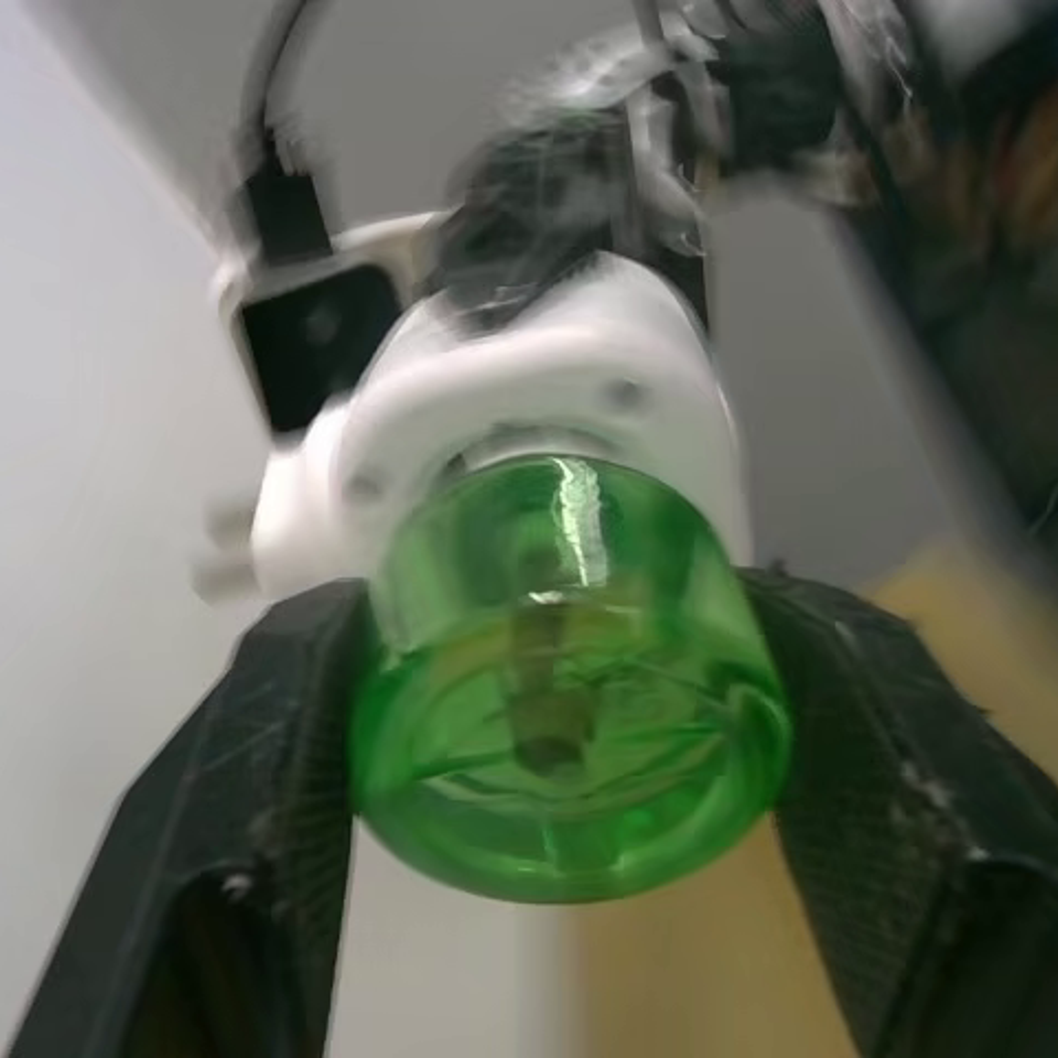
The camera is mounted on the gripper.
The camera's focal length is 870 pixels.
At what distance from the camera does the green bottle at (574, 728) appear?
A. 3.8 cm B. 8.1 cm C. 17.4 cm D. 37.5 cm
B

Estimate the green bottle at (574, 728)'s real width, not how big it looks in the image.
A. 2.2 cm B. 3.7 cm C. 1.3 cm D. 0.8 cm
B

